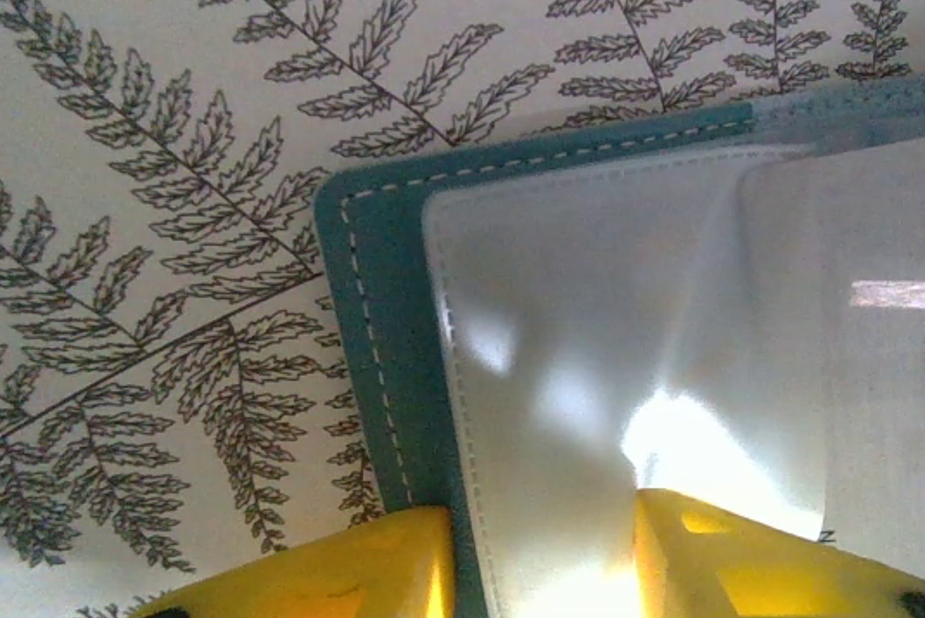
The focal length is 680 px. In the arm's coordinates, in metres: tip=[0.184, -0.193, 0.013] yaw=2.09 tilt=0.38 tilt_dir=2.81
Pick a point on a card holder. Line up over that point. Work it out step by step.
Card holder: pixel (370, 298)
Where the gripper would land: (541, 528)
Error right in the picture ≈ -0.020 m
Error up in the picture ≈ 0.034 m
Picture right, in the arm's axes = (cos(yaw), sin(yaw)) = (cos(2.09), sin(2.09)) = (-0.496, 0.868)
Picture up, in the arm's axes = (-sin(yaw), cos(yaw)) = (-0.868, -0.496)
Move = error right × picture right + error up × picture up = -0.020 × (-0.496, 0.868) + 0.034 × (-0.868, -0.496) = (-0.020, -0.034) m
Goal = tip + move = (0.184, -0.193) + (-0.020, -0.034) = (0.164, -0.227) m
Distance to move = √((-0.020)² + (-0.034)²) = 0.039 m
Already lined up (within 0.02 m)? 0.039 ≥ 0.02, so no
